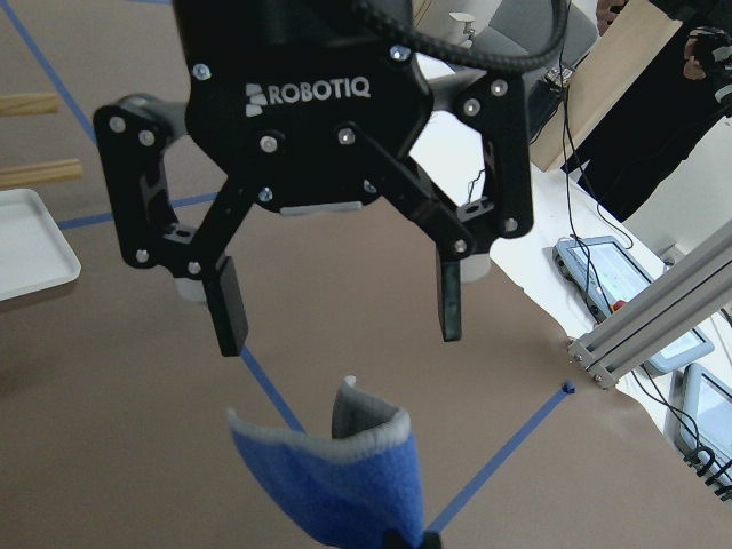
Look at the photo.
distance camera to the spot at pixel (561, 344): 27 in
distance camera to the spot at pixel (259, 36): 6 in
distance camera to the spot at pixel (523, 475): 20 in
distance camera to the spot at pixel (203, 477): 15 in
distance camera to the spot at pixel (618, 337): 24 in
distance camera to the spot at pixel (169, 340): 18 in
